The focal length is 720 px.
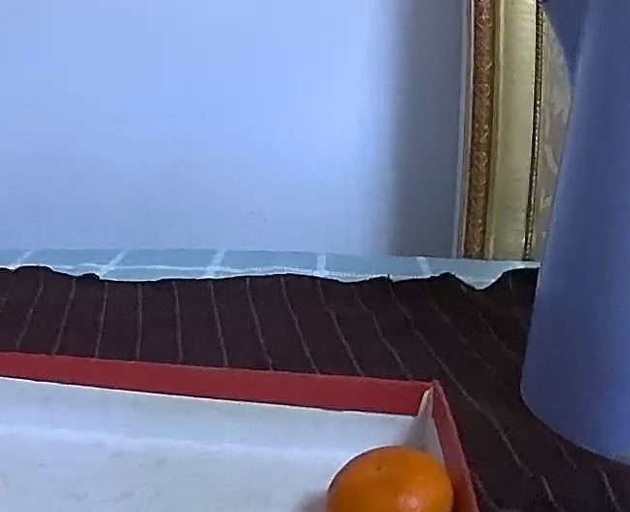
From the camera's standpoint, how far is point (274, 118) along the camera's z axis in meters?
0.84

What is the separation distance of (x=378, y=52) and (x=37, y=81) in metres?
0.43

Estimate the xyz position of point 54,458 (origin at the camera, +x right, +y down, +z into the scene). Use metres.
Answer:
(-0.108, 0.083, 0.280)

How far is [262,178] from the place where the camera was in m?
0.86

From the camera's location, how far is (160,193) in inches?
34.67

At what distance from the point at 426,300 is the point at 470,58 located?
0.31 m

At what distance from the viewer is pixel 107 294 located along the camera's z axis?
0.50 meters

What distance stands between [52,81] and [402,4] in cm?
43.9

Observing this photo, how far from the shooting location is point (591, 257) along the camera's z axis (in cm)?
31.4

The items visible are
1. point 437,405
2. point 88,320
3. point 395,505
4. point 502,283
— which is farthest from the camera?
point 502,283

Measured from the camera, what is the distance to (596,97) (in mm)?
312

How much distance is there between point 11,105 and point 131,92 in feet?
0.56

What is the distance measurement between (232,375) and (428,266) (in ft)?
1.19

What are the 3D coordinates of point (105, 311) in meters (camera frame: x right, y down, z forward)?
(-0.139, 0.036, 0.469)

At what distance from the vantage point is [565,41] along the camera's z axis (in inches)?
13.34

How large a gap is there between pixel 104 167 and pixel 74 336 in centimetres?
49.8

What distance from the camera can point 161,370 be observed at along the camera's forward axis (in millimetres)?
299

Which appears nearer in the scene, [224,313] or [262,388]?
[262,388]

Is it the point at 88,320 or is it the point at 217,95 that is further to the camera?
the point at 217,95

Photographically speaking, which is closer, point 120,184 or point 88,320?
point 88,320

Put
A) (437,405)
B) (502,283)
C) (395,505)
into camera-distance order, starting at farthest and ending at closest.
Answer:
1. (502,283)
2. (437,405)
3. (395,505)

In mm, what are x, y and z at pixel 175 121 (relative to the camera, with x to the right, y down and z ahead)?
(-166, -164, 857)

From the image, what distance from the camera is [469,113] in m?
0.71
